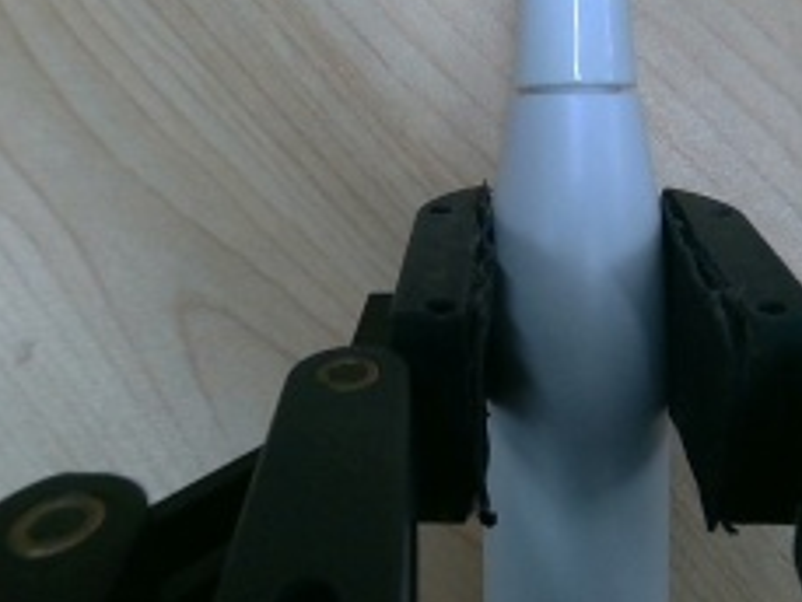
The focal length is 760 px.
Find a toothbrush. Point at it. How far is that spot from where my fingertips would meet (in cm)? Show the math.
Where the fingertips would meet: pixel (569, 261), depth ≈ 11.2 cm
Toothbrush: pixel (579, 474), depth ≈ 9.0 cm
Ahead = object depth − fingertip depth = 9.0 − 11.2 = -2.2 cm
Right of the fingertips ≈ -0.1 cm
Down from the fingertips ≈ 2.4 cm
Straight-line distance = √(ahead² + right² + down²) = √((-2.2)² + (-0.1)² + 2.4²) = 3.3 cm
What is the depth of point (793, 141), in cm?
11.8
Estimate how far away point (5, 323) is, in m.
0.120
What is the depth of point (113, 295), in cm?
12.0
